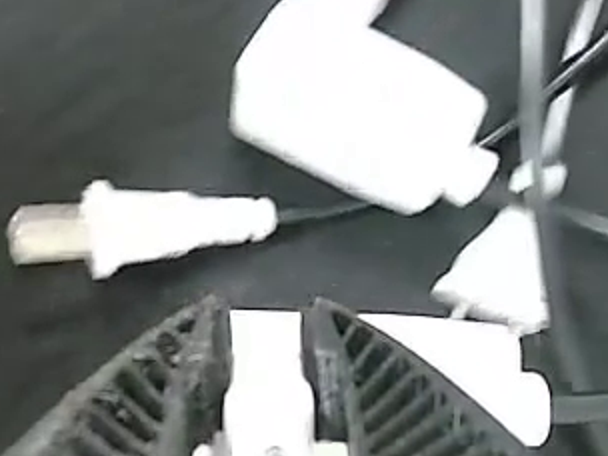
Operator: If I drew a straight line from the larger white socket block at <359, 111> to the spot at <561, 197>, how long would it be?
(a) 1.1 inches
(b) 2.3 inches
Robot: b
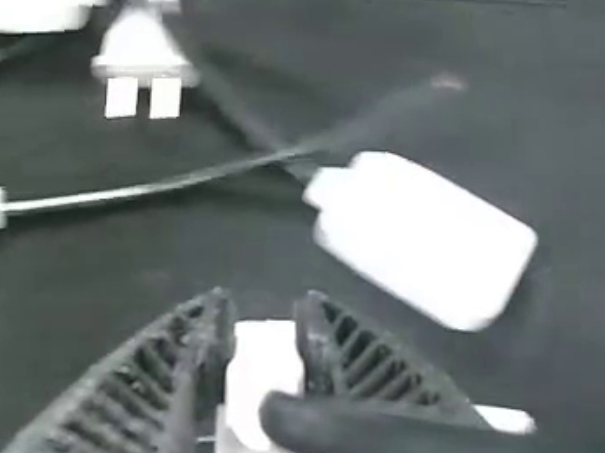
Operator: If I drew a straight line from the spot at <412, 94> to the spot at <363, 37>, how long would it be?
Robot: 0.9 inches
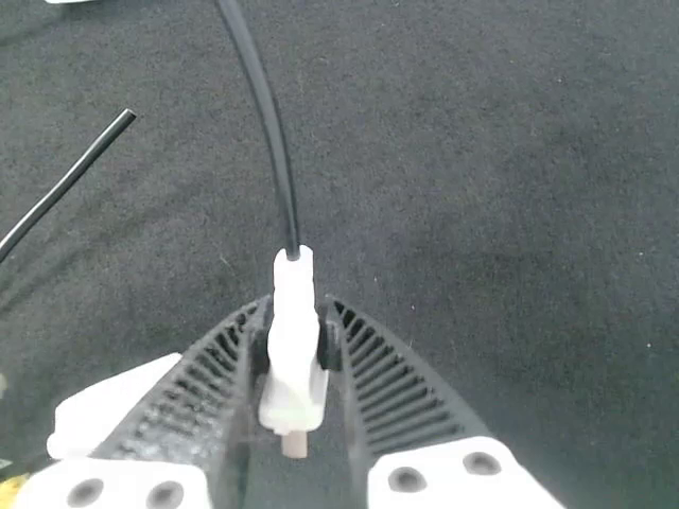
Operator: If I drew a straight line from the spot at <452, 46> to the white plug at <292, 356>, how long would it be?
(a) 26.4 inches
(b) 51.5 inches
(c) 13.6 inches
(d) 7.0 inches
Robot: d
